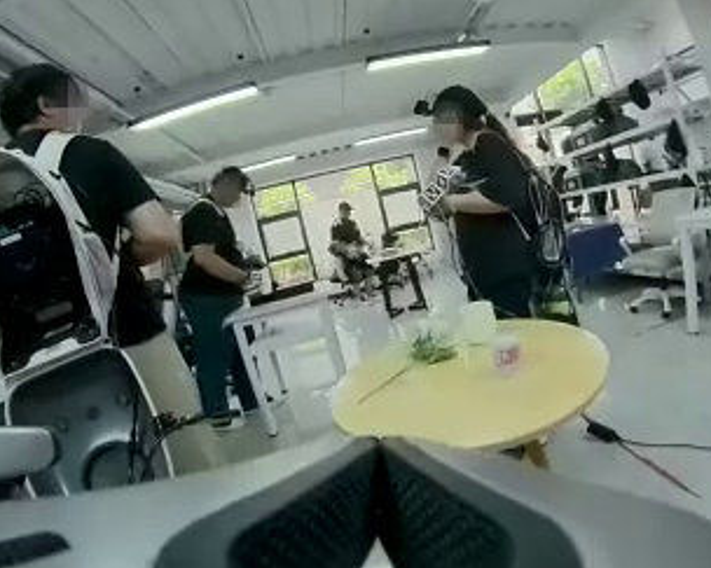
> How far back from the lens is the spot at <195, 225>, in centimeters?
196.5 cm.
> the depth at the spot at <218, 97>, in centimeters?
269.6 cm.
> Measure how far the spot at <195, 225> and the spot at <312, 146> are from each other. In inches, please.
127.3 in.
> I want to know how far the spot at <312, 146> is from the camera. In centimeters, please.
475.4 cm.
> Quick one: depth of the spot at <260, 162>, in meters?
4.767 m.
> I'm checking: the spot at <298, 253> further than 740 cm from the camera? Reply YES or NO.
NO.
